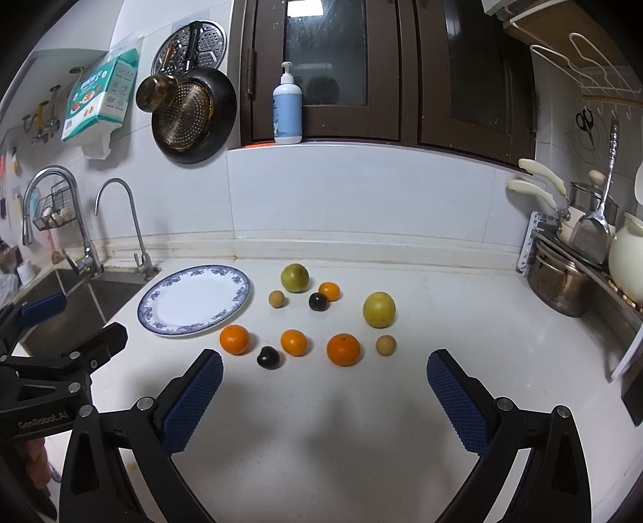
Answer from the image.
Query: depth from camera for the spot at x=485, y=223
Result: The estimated depth of the spot at x=485, y=223 from the camera is 47.9 cm.
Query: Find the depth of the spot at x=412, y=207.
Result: The spot at x=412, y=207 lies at roughly 48.4 cm from the camera.
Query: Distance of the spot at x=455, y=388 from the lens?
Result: By my estimate, the spot at x=455, y=388 is 7.7 cm from the camera.
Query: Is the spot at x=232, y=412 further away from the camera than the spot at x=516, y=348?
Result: no
